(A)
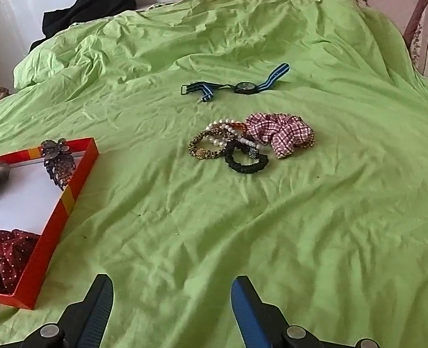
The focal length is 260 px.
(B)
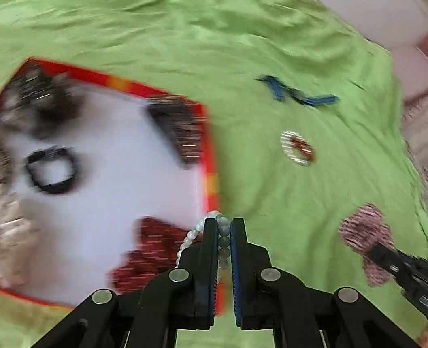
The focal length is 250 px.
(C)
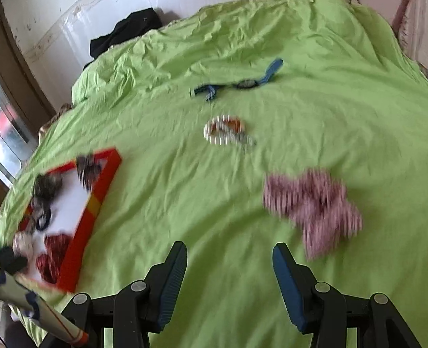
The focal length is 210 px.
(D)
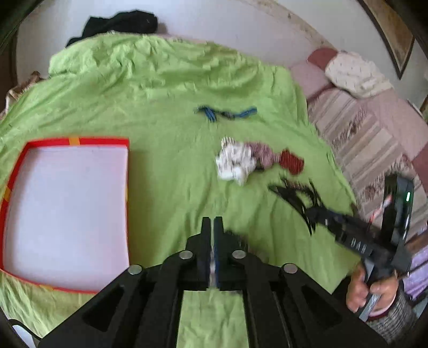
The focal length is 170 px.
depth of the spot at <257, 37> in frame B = 52.1 cm
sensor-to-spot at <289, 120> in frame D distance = 56.3 cm
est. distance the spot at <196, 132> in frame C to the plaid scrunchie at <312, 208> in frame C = 23.9 cm
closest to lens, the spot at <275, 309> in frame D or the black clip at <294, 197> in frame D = The spot at <275, 309> in frame D
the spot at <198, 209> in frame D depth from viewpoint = 27.6 cm
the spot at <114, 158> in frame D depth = 26.8 cm
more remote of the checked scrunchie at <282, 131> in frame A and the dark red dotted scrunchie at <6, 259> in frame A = The checked scrunchie
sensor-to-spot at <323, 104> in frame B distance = 57.0 cm
